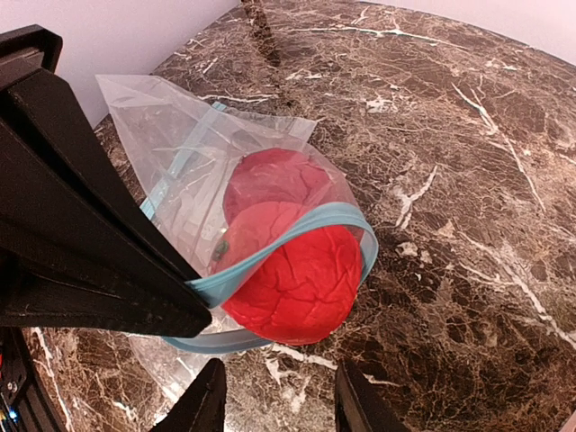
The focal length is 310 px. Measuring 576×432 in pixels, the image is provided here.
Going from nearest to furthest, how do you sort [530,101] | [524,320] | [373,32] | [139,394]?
[524,320], [139,394], [530,101], [373,32]

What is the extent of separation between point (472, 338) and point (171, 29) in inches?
24.88

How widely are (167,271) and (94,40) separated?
0.529 meters

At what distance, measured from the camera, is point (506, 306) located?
173mm

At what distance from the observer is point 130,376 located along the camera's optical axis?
22.0 cm

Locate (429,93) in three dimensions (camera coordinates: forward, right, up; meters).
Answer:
(0.283, 0.159, 0.131)

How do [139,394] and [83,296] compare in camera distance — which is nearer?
[83,296]

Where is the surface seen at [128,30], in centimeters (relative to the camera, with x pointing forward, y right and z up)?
(43.0, -26.7, 32.8)

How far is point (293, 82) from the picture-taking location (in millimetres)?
343

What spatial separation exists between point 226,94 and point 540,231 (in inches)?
14.61

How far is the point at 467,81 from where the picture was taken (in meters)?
0.279

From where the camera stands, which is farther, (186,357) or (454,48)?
(454,48)

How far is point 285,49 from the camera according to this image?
387 millimetres

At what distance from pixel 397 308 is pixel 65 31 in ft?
1.896

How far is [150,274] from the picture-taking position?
0.220 feet

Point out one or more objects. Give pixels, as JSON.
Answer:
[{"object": "zip-top bag", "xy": [171, 135]}]

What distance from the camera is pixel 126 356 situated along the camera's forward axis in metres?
0.230

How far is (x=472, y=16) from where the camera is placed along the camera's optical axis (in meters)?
0.341
